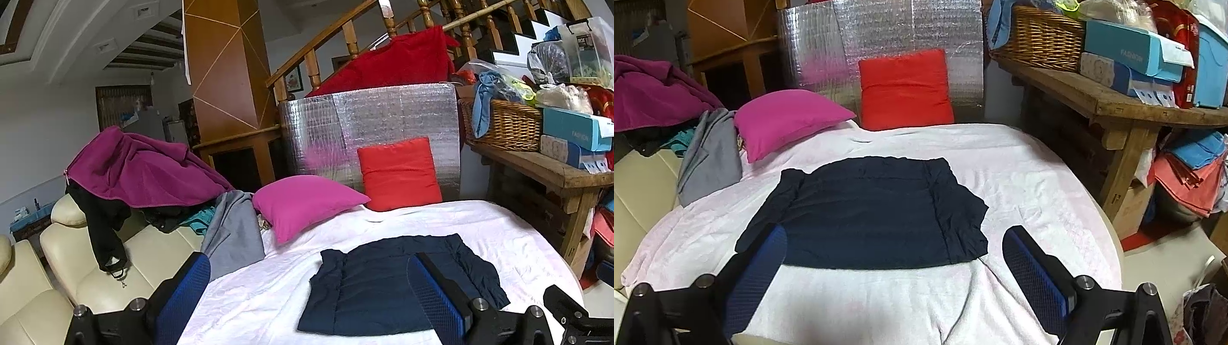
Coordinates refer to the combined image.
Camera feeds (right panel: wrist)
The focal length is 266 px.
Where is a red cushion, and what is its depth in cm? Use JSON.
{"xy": [906, 88], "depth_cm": 113.4}
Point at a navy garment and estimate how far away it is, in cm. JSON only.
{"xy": [864, 216], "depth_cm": 49.2}
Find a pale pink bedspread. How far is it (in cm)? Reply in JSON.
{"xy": [1025, 189], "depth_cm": 60.4}
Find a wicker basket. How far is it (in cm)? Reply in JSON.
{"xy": [1039, 40], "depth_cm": 74.3}
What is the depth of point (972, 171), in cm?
69.9
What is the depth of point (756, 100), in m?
0.909
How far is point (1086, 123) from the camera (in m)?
0.833
